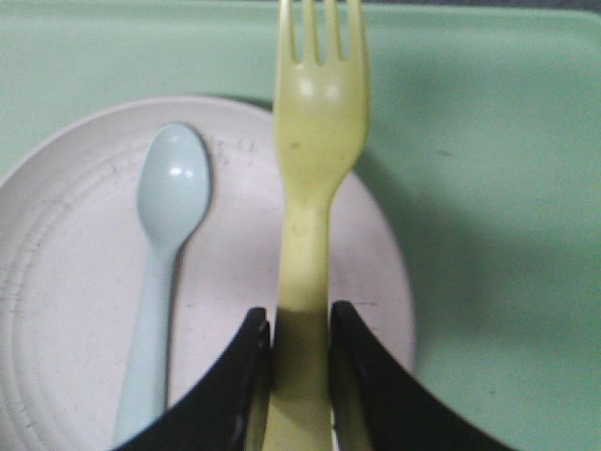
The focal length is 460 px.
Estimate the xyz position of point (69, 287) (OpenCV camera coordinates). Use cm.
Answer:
(-10.6, 3.4, 21.7)

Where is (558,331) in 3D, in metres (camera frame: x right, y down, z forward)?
(0.115, 0.051, 0.206)

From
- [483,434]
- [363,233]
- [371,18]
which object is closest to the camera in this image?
[483,434]

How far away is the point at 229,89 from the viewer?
0.223 meters

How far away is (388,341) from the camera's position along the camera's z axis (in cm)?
19.2

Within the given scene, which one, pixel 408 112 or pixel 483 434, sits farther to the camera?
pixel 408 112

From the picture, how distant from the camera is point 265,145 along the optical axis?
0.208m

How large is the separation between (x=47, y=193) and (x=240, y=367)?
16.8 centimetres

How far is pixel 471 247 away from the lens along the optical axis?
0.694ft

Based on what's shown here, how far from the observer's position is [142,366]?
20.4 centimetres

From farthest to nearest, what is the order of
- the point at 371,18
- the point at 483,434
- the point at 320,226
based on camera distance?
the point at 371,18, the point at 320,226, the point at 483,434

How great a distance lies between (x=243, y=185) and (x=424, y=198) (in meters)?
0.084

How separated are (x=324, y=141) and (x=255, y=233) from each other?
0.343 feet

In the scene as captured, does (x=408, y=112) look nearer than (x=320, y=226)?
No

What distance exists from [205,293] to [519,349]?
0.468 feet

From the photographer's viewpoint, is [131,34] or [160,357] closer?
[160,357]

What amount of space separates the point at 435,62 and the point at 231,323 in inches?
6.06

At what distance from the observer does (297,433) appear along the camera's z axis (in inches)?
4.01

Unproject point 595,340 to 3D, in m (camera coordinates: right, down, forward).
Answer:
(0.131, 0.055, 0.205)

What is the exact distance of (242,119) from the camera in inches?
7.97

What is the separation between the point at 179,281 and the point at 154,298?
1.3 cm

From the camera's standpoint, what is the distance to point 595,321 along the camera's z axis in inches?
8.08

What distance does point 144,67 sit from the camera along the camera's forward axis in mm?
227
